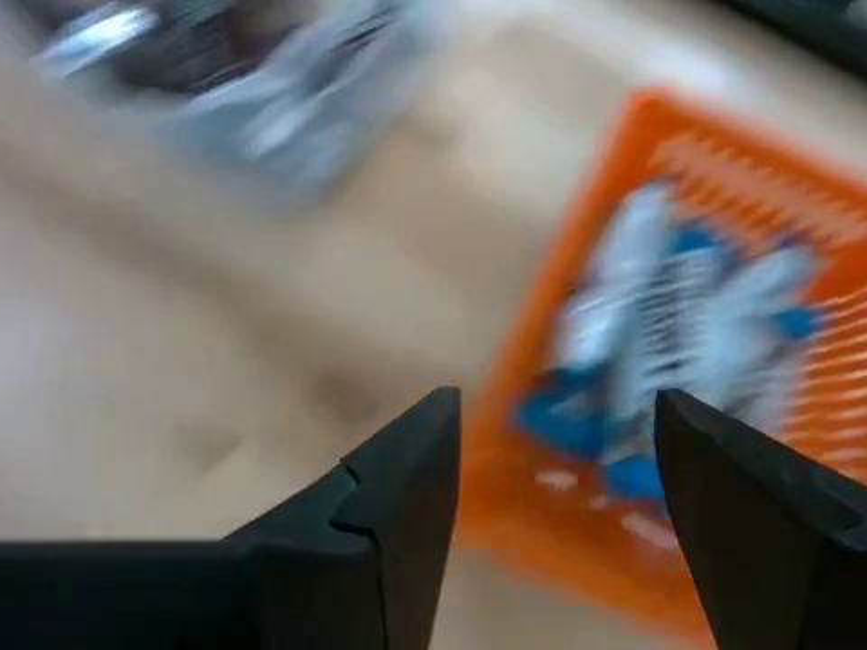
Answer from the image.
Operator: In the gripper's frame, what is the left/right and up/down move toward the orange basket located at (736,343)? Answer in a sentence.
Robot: Move 6.3 cm to the right and 2.1 cm down.
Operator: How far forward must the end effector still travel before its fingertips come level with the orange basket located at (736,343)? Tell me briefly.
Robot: Looks like 8.6 cm.
